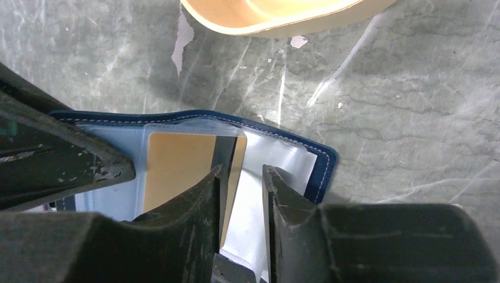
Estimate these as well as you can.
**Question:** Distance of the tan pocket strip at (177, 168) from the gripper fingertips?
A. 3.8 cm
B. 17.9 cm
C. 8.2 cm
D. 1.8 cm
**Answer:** A

